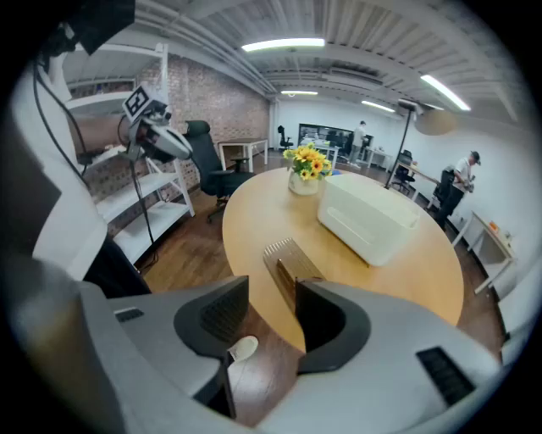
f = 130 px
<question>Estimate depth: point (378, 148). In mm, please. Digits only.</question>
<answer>3904</answer>
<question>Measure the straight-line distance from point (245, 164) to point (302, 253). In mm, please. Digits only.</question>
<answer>3470</answer>
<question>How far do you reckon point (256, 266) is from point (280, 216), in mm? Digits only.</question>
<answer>164</answer>
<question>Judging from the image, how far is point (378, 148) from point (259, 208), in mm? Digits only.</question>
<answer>6152</answer>
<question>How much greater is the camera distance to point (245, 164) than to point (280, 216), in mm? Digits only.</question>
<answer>2954</answer>
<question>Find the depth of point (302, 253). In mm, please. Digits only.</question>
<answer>245</answer>
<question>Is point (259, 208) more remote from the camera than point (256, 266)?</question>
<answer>Yes.</answer>
